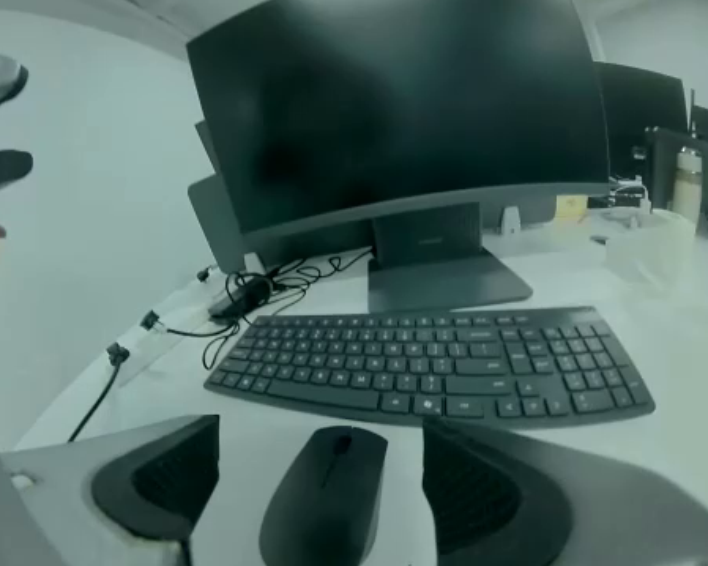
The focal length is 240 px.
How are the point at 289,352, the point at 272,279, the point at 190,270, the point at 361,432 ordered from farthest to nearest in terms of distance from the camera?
1. the point at 190,270
2. the point at 272,279
3. the point at 289,352
4. the point at 361,432

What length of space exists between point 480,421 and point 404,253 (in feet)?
0.955

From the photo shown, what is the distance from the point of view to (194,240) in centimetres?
143.8

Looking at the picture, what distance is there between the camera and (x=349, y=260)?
50.2cm

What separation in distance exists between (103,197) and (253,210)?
1224 millimetres

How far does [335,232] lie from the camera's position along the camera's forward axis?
1.761 feet

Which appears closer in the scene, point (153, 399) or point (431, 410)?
point (431, 410)

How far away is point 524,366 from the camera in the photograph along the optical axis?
175 millimetres

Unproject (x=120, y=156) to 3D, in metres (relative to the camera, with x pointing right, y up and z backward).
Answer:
(-1.264, 0.760, -0.881)

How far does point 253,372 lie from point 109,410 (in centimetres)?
23.7

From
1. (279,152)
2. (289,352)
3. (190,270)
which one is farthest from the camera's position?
(190,270)

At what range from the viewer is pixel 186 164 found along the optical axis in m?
1.468

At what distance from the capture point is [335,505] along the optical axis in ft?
0.319

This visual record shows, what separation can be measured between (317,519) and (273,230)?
0.314m

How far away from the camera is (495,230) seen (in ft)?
1.668

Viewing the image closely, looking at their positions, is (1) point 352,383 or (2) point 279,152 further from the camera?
(2) point 279,152

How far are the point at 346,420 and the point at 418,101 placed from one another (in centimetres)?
33.2

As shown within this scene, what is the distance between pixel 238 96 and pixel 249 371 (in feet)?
1.102

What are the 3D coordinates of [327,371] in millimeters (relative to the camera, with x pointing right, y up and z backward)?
(-23, -82, -210)

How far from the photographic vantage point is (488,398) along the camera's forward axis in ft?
0.521

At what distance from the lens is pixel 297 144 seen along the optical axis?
0.877ft

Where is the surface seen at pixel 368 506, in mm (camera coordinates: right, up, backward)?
(13, -119, -98)
